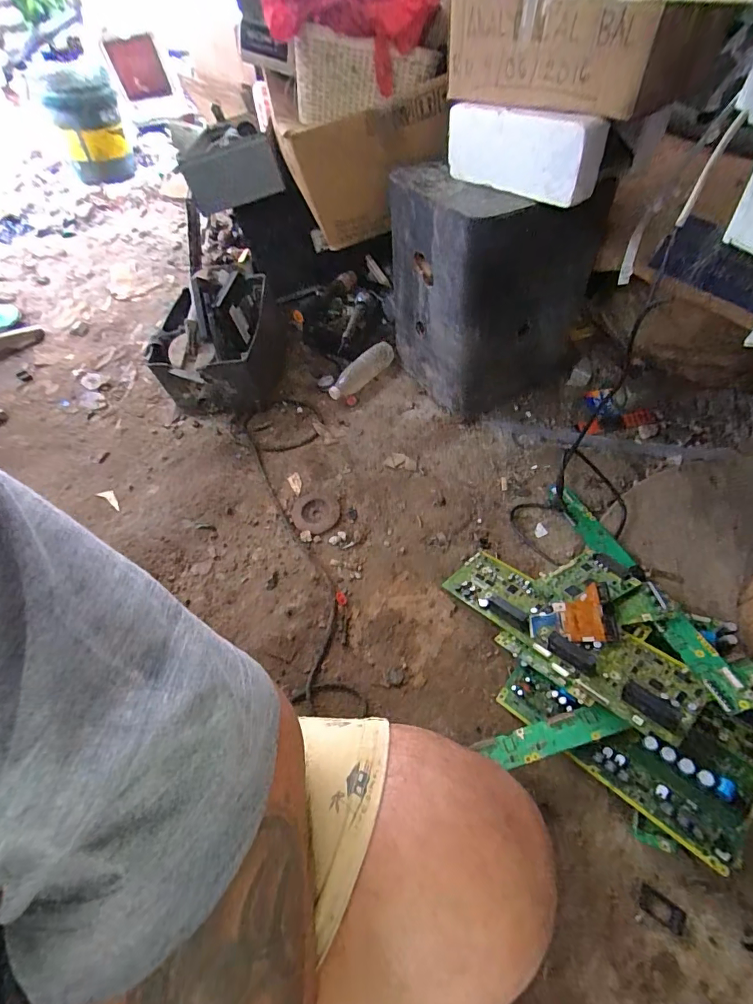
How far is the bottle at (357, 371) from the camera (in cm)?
107.9
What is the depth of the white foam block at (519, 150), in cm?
71.1
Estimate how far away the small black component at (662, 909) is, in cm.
52.3
